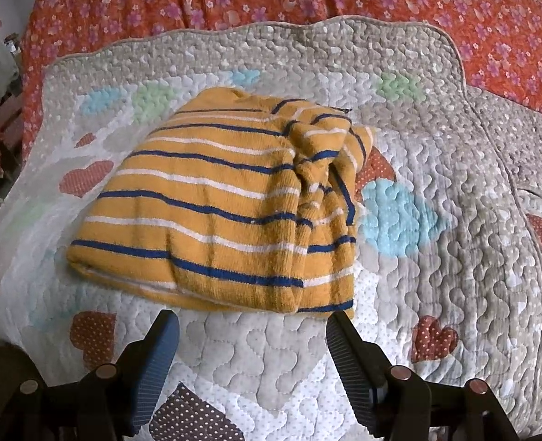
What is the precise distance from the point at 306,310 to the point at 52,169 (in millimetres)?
469

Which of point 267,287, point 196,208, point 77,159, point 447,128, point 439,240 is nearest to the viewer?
point 267,287

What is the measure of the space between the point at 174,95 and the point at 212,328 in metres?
0.401

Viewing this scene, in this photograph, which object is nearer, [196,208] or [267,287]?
[267,287]

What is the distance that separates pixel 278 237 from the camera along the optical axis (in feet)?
0.550

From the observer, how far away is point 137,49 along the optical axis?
16.54 inches

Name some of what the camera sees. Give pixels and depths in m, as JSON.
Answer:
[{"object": "folded yellow garment", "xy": [229, 209], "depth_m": 0.188}, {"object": "quilted heart-pattern blanket", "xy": [465, 255], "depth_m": 0.219}]

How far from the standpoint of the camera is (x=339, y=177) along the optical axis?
227 millimetres

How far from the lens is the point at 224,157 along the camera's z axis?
0.686 ft

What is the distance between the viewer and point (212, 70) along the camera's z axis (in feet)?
1.413

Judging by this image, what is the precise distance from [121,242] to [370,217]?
0.219 m

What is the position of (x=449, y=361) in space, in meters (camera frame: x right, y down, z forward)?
(0.149, 0.112, 0.179)

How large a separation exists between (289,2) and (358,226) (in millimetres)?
381

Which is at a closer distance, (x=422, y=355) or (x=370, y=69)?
(x=422, y=355)

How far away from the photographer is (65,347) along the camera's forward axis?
0.197m

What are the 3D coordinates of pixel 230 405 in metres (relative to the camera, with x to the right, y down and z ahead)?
(-0.027, 0.131, 0.170)

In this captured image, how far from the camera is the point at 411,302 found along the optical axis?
222 millimetres

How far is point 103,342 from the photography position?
0.631 ft
